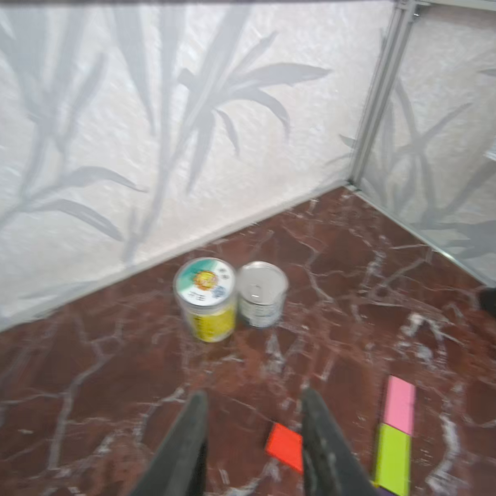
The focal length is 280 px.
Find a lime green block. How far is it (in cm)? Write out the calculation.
Pixel: (392, 478)
Edges: (376, 459), (410, 460)
Span in pixels = sqrt((410 - 376)^2 + (460 - 459)^2) = 34 px
Actual span: about 3.8 cm
Depth = focal length * actual span / span in pixels = 280 * 3.8 / 34 = 31.3 cm
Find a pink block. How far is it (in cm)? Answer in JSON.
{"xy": [400, 395], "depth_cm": 36.3}
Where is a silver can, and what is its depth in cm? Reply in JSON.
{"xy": [262, 283], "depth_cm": 41.4}
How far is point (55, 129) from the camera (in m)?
0.349
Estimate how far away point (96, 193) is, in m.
0.420
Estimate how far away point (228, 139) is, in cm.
50.5
